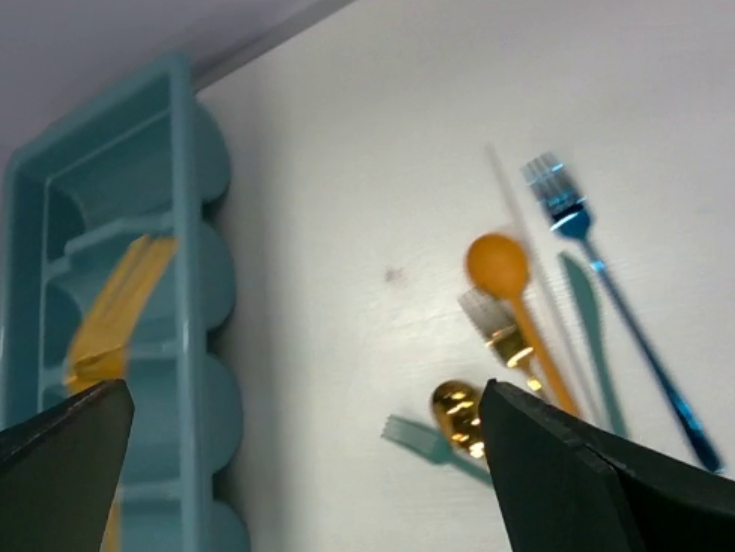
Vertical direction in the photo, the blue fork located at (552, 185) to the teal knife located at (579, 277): down.
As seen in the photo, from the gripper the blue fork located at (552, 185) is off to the right.
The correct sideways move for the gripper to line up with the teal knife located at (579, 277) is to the right.
